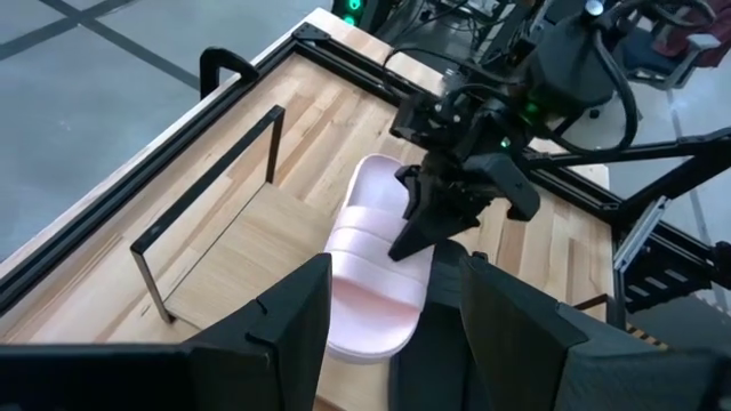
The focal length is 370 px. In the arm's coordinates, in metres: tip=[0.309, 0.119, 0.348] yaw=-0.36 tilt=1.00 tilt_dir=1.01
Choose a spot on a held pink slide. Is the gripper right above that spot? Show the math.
Held pink slide: at (371, 274)
Spot straight below the gripper: below the picture
Error right in the picture ≈ 0.052 m
Error up in the picture ≈ 0.098 m
Picture right, in the arm's axes = (cos(yaw), sin(yaw)) = (cos(-0.36), sin(-0.36)) = (0.936, -0.352)
Picture up, in the arm's axes = (-sin(yaw), cos(yaw)) = (0.352, 0.936)
Move = error right · picture right + error up · picture up = 0.052 · (0.936, -0.352) + 0.098 · (0.352, 0.936) = (0.083, 0.073) m
New position = tip + move = (0.309, 0.119) + (0.083, 0.073) = (0.392, 0.192) m
Distance to move = √(0.083² + 0.073²) = 0.111 m
Lined up (within 0.02 m)? 0.111 ≥ 0.02, so no
